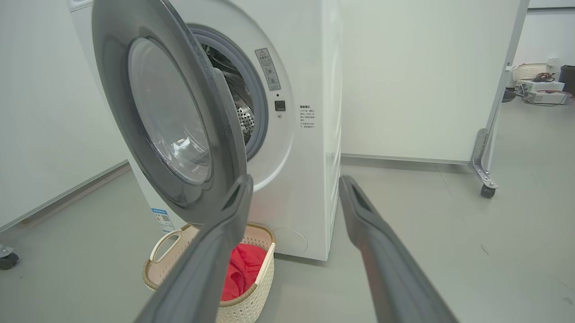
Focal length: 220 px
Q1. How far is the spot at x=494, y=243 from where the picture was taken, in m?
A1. 0.657 meters

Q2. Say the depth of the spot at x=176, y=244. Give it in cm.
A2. 62.2 centimeters

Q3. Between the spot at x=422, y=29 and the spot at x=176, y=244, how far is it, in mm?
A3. 1138 millimeters

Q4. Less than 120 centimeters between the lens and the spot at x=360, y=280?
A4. Yes

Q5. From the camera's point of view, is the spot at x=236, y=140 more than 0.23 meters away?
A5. Yes

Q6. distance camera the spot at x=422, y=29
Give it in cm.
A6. 81.9 centimeters

